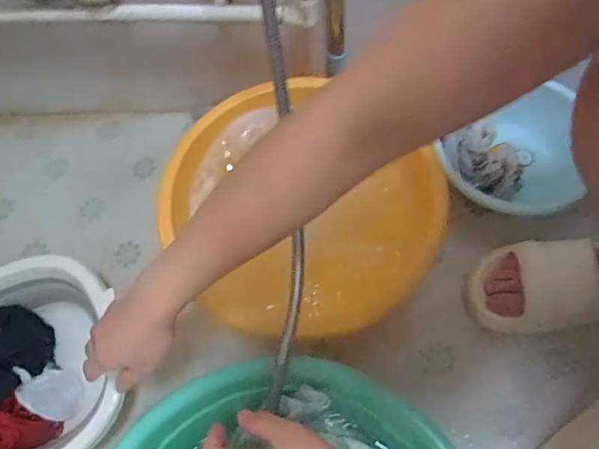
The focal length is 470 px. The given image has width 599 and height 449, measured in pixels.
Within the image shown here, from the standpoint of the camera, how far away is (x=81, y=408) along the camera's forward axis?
60.0 cm

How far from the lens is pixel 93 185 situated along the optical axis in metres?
0.759

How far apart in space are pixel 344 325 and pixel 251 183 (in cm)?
33.3

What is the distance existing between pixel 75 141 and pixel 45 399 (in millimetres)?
420

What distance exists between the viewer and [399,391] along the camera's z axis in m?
0.601

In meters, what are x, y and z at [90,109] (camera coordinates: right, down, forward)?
(-0.354, -0.194, 0.791)

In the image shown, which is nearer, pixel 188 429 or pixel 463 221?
pixel 188 429

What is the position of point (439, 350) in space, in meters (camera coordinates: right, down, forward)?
(0.182, 0.164, 0.609)

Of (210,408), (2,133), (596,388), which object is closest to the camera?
(210,408)

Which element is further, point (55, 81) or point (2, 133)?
point (2, 133)

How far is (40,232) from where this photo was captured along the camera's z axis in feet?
2.362

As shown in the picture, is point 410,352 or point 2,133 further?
point 2,133

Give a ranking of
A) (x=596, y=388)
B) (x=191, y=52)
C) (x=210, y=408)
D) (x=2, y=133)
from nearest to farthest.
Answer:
1. (x=210, y=408)
2. (x=596, y=388)
3. (x=191, y=52)
4. (x=2, y=133)

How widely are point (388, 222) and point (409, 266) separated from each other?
63mm

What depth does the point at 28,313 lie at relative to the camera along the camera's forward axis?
0.627m

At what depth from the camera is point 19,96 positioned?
75.2 centimetres

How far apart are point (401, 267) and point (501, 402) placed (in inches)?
8.09

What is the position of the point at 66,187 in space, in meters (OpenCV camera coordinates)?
(-0.379, -0.060, 0.761)

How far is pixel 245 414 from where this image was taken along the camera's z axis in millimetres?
384

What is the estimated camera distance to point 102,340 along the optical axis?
16.91 inches

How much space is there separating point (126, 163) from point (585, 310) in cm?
70.5

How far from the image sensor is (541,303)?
1.938ft

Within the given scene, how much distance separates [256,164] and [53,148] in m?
0.610
